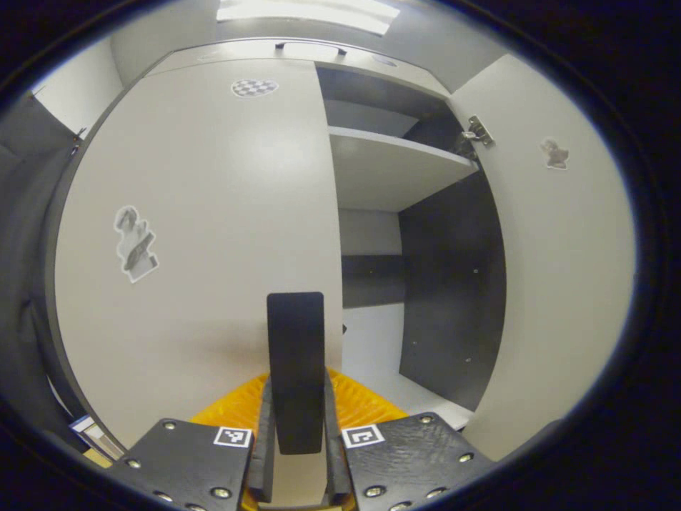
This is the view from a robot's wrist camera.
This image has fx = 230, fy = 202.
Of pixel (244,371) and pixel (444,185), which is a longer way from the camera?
Pixel (444,185).
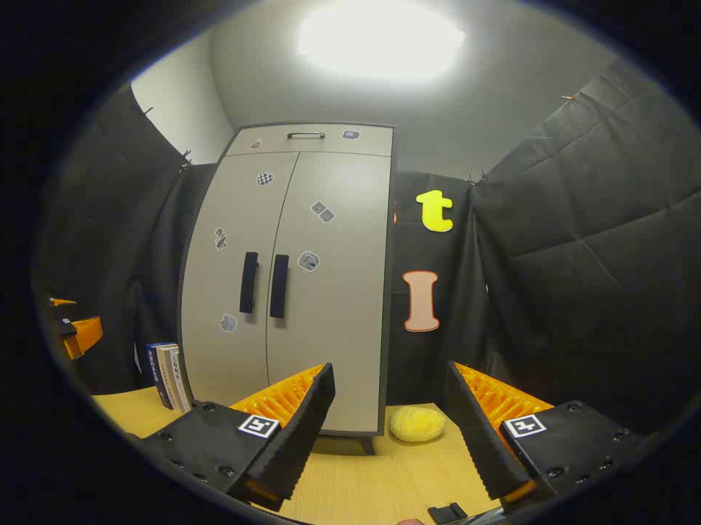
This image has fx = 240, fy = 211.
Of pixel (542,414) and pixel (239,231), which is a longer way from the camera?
Pixel (239,231).
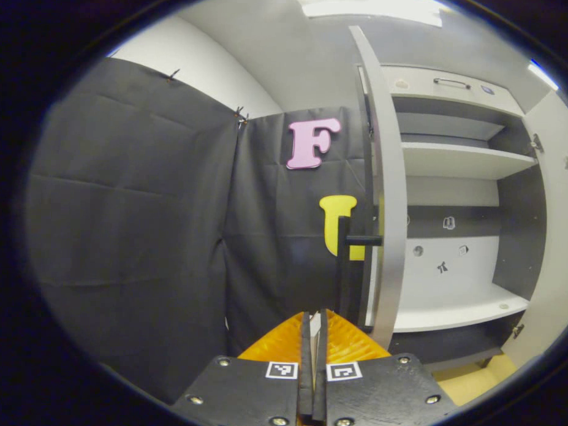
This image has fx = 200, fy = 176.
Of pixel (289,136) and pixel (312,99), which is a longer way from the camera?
Pixel (312,99).
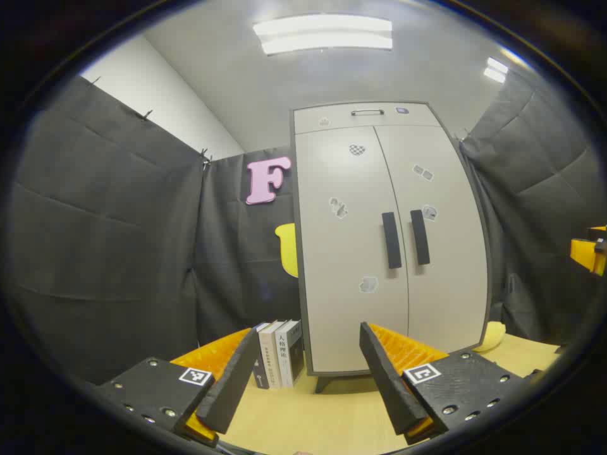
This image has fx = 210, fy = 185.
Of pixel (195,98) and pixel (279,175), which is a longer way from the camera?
Pixel (195,98).
